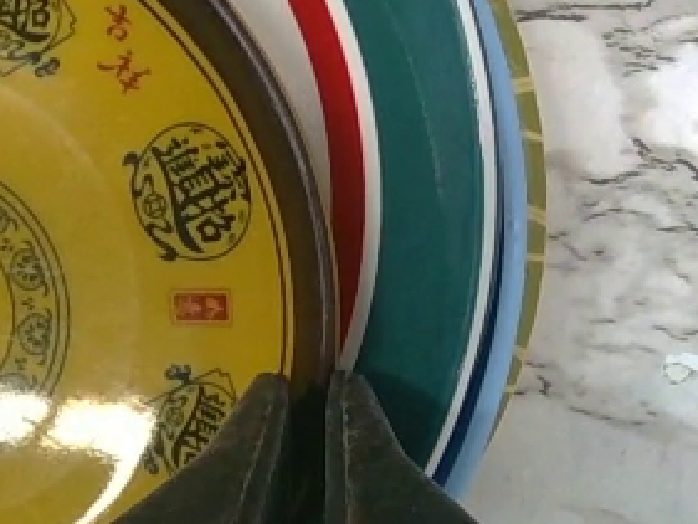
1. How far off is point (445, 112) from whoever took this picture? Reply in plain English.
Around 13.9 cm.
2. Roughly how far is point (547, 338) from point (222, 319) in the actual scene? Reply in plain English.
About 6.4 cm, straight-line.
3. For point (547, 338) and point (55, 40), which is farther from the camera? Reply in plain English.
Looks like point (547, 338).
4. How far away from the viewer does point (222, 319) sit? Reply in plain English.
It's roughly 15.8 cm from the lens.
5. For this image, determine the depth of point (16, 217). Reply in plain English.
16.5 cm, roughly.
6. How much distance separates the camera from point (592, 80)? Reply in plain English.
Looks like 18.0 cm.
7. Taking depth into account, what's the distance between point (445, 112) and point (45, 45)? Reply in plain English.
They're about 6.8 cm apart.
